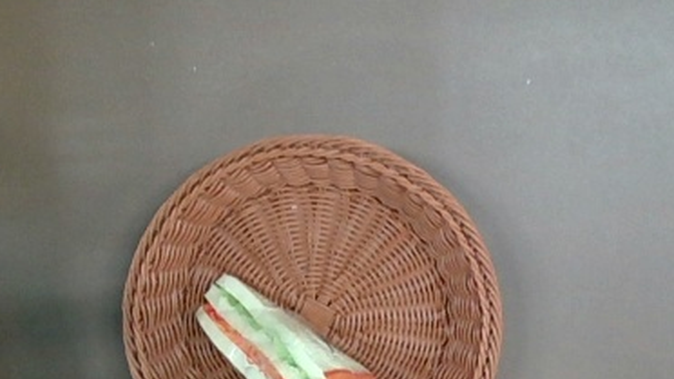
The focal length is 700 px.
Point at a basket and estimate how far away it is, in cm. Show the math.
Position in the image: (312, 194)
Edge pixels: (124, 320), (502, 320)
Span in pixels = 502 - 124 = 378 px
True span ~ 29.1 cm
Depth = focal length * true span / span in pixels = 700 * 29.1 / 378 = 53.9 cm
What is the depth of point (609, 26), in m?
0.55
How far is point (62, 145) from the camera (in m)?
0.57
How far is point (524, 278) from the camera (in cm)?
58.8
